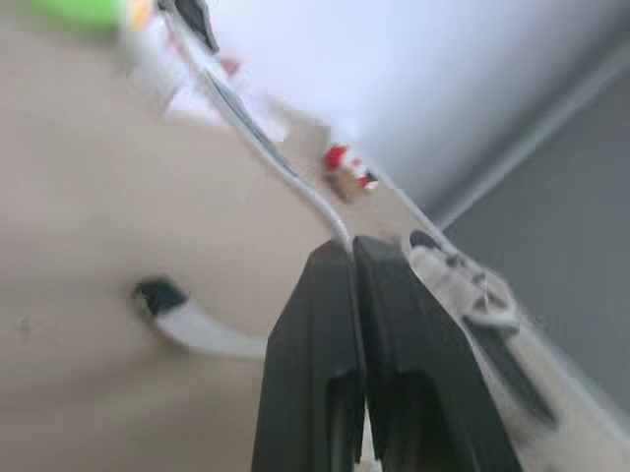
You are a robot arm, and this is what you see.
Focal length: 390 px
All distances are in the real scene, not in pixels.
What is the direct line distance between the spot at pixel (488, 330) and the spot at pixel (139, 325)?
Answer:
Around 377 mm
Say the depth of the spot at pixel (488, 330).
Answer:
Around 429 mm
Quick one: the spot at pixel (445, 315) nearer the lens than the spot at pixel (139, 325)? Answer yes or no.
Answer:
Yes
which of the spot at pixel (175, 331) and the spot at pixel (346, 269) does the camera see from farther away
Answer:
The spot at pixel (175, 331)
